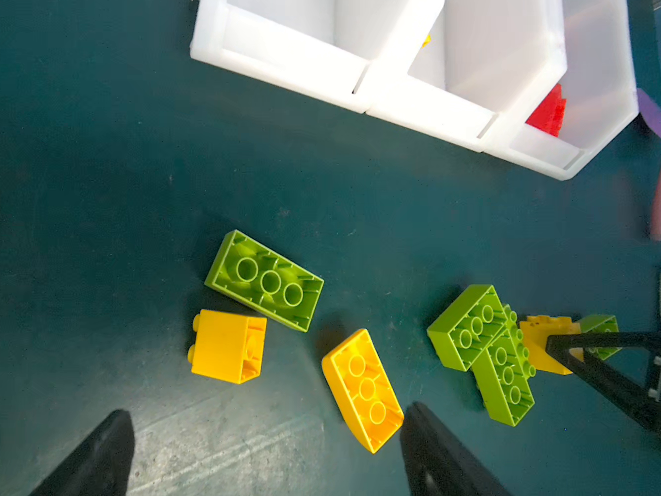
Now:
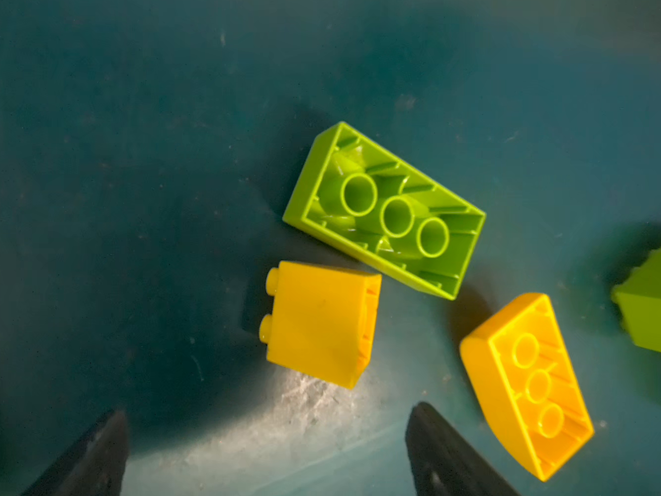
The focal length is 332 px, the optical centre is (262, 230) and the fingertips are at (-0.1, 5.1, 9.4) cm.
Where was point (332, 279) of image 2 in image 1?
[230, 319]
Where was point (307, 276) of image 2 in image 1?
[216, 319]
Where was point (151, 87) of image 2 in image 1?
[126, 205]
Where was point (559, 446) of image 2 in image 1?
[384, 429]
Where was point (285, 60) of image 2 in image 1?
[208, 189]
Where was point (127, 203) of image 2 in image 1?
[107, 274]
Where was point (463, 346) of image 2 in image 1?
[323, 365]
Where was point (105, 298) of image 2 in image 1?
[88, 334]
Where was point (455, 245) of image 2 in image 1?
[306, 298]
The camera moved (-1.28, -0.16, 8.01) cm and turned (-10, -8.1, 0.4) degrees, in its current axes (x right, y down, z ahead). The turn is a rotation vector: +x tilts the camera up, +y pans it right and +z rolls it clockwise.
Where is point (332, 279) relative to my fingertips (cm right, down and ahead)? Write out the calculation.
Same point in image 1: (230, 319)
Lens distortion: small
Without the rotation = (230, 319) rotated by (10, 8.1, -0.4) degrees = (278, 259)
Shift in x = 278 − 332 = -54 px
Pixels from centre = 278 − 262 = 16 px
Depth = (focal length × move right − pixels from centre × move ahead) / shift = (332 × (-1.28) − 16 × 8.01) / (-54) = (-424.96 − 128.16) / (-54) = -553.12 / (-54) = 10.2 cm
Right of the camera = (x − centre x) × depth / focal length = (332 − 262) × 10.2 / 332 = 2.2 cm
Down from the camera = (y − centre y) × depth / focal length = (279 − 230) × 10.2 / 332 = 1.5 cm
Offset = (right, down, depth) − fingertips = (2.2, 1.5, 10.2) − (-0.1, 5.1, 9.4) = (2.3, -3.6, 0.8) cm
Would closing now pinch that exact spot? no
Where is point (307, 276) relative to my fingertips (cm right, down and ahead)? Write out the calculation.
Same point in image 1: (216, 319)
Lens distortion: small
Without the rotation = (216, 319) rotated by (10, 8.1, -0.4) degrees = (264, 259)
Shift in x = 264 − 307 = -43 px
Pixels from centre = 264 − 262 = 2 px
Depth = (focal length × move right − pixels from centre × move ahead) / shift = (332 × (-1.28) − 2 × 8.01) / (-43) = (-424.96 − 16.02) / (-43) = -440.98 / (-43) = 10.3 cm
Right of the camera = (x − centre x) × depth / focal length = (307 − 262) × 10.3 / 332 = 1.4 cm
Down from the camera = (y − centre y) × depth / focal length = (276 − 230) × 10.3 / 332 = 1.4 cm
Offset = (right, down, depth) − fingertips = (1.4, 1.4, 10.3) − (-0.1, 5.1, 9.4) = (1.5, -3.7, 0.9) cm
Would closing now pinch that exact spot? no
